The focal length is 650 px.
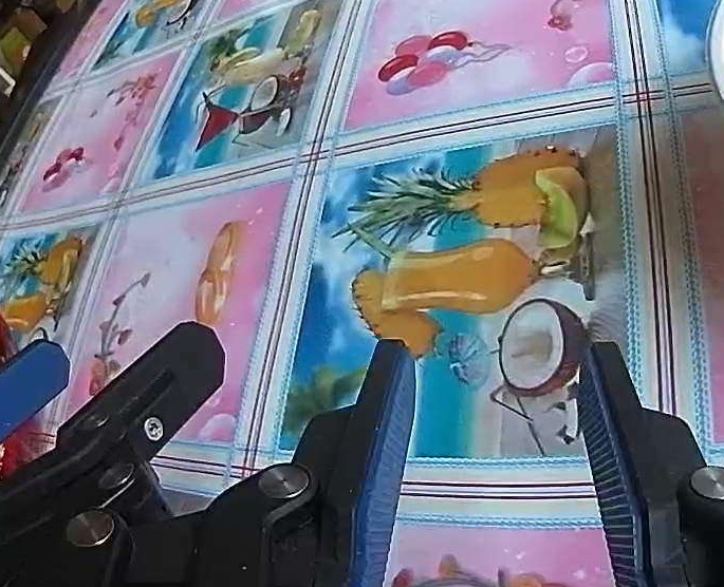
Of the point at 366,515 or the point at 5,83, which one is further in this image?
the point at 5,83

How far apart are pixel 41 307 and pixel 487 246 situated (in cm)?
28.3

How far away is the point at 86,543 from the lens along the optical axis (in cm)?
7.8

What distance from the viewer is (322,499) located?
0.284ft

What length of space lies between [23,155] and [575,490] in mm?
494

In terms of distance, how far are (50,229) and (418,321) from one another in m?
0.298

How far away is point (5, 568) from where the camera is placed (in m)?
0.092

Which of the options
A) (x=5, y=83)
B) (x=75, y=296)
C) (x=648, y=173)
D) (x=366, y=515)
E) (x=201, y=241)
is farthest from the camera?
(x=5, y=83)

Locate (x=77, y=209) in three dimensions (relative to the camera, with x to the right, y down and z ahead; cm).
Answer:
(-18.9, -4.9, 40.0)

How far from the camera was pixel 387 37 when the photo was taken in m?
0.312

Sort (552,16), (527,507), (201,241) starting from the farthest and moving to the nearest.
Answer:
(201,241) → (552,16) → (527,507)

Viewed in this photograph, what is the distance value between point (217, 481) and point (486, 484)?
0.108 meters

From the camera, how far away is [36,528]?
10.0 centimetres

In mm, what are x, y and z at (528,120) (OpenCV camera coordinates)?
(65, -68, 243)

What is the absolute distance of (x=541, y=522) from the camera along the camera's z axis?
17.8 cm

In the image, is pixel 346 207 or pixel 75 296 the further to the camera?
pixel 75 296

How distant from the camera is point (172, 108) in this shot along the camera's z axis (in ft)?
1.290

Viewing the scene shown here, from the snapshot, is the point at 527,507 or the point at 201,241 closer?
the point at 527,507

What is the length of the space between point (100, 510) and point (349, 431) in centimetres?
4.0

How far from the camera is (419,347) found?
0.225m

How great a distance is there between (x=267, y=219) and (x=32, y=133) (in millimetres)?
333

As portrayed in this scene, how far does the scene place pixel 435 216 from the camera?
0.805ft

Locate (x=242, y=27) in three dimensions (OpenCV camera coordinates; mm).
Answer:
(-84, -170, 401)
